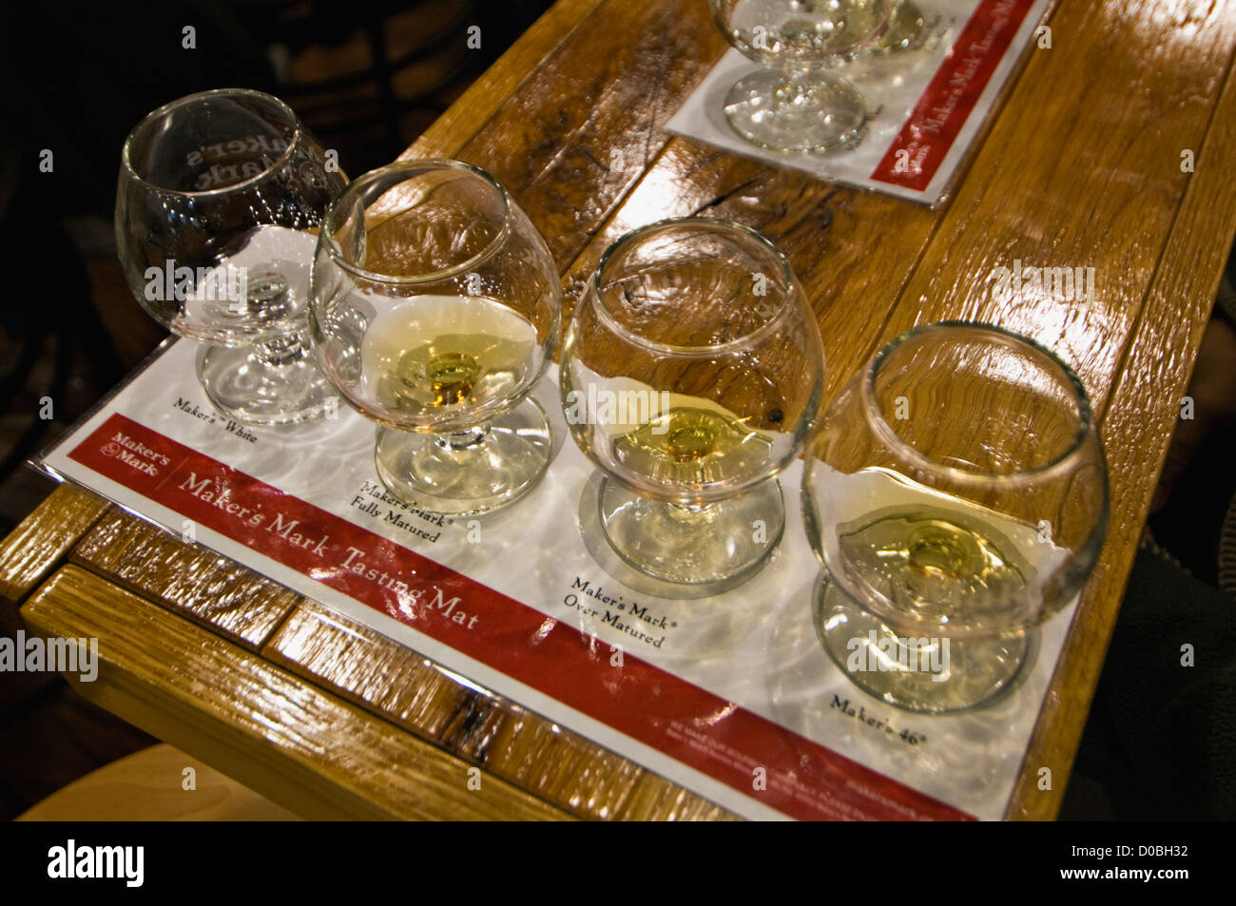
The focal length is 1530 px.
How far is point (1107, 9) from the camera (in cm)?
59.5
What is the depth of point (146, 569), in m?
0.442
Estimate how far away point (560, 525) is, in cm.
44.7
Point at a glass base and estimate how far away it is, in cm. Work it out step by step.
Position in the image: (917, 660)
Edges: (816, 630), (1018, 683)
Apparent span = √((1018 - 816)² + (683 - 630)²) = 209 px
True span ≈ 5.7 cm
Depth = focal length × true span / apparent span = 1530 × 5.7 / 209 = 41.7 cm
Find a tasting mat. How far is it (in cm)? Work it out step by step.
Position in the image: (559, 614)
Edges: (85, 421), (1012, 785)
Apparent span = √((1012 - 85)² + (785 - 421)²) = 996 px
True span ≈ 27.7 cm
Depth = focal length × true span / apparent span = 1530 × 27.7 / 996 = 42.6 cm
